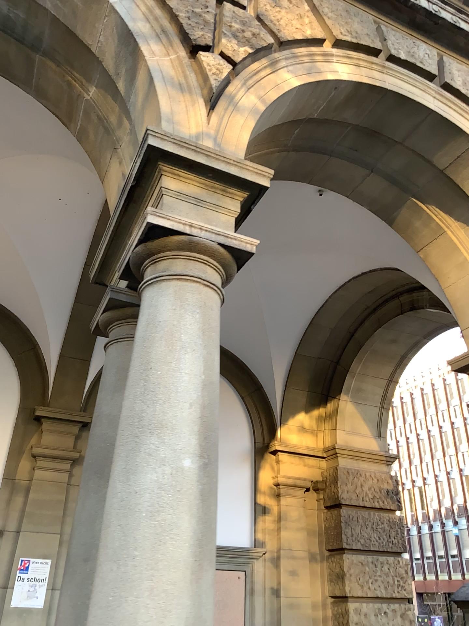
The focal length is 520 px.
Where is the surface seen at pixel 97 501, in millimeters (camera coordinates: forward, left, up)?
(2285, 597, -856)

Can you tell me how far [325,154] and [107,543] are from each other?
3313mm

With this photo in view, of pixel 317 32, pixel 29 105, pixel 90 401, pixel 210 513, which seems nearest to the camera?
pixel 210 513

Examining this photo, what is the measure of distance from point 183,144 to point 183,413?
3.98 ft

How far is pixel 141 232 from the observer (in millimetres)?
2230

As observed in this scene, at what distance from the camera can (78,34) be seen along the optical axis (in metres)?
3.02

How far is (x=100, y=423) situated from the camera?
8.27 ft

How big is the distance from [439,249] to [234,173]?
268 cm

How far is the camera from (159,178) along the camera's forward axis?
2.33 meters

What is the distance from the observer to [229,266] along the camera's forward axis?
2322mm

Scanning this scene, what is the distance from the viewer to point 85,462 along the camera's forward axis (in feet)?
8.03

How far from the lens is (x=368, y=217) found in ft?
15.2

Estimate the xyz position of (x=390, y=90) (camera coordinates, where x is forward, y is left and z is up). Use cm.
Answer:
(355, -107, 147)

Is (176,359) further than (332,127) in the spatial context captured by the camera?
No

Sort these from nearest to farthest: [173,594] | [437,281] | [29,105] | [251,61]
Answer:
[173,594] → [251,61] → [29,105] → [437,281]

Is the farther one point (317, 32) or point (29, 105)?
point (29, 105)

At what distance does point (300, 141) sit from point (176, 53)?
147 cm

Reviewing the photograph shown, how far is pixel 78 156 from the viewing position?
4.16 meters

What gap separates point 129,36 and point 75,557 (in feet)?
8.37

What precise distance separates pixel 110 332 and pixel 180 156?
1050 millimetres

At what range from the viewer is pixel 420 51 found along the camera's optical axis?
372cm

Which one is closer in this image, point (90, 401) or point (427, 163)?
point (90, 401)

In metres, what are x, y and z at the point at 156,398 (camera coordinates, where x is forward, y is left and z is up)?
(1.89, 0.28, -0.33)
